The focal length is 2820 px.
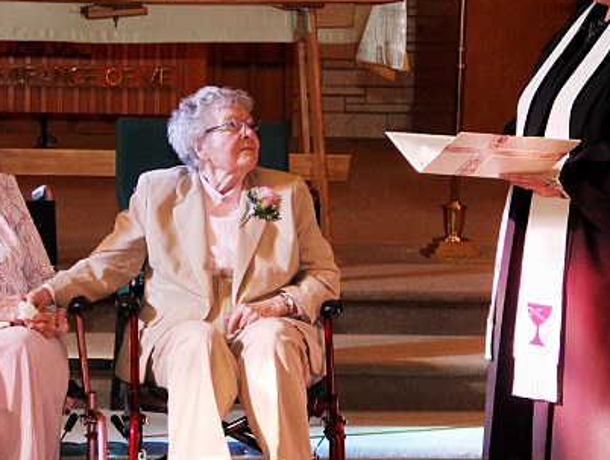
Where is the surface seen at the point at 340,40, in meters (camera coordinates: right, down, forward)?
(0.13, -0.70, 10.36)

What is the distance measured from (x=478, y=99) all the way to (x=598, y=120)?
10.6m

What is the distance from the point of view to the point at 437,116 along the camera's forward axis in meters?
17.5

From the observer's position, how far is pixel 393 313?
30.2 ft

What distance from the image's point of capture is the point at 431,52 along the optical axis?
17749mm

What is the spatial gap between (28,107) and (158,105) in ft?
1.80

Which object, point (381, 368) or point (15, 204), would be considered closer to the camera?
point (15, 204)

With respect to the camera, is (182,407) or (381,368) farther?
(381,368)

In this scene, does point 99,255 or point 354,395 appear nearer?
point 99,255

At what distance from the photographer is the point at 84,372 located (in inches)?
261

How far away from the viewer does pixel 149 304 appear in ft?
23.1

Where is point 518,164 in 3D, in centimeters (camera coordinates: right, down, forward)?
(45, -14, 599)

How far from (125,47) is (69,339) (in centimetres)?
298

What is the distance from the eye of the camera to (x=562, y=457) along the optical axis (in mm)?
6435

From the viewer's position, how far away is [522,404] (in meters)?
6.61

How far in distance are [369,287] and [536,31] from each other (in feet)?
24.8

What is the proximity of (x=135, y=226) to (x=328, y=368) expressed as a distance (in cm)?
83

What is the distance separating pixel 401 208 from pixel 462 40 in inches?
102

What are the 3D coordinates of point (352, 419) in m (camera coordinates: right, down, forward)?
(0.14, 0.56, 8.30)

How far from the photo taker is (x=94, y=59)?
11.5 meters

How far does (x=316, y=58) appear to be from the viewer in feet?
31.8
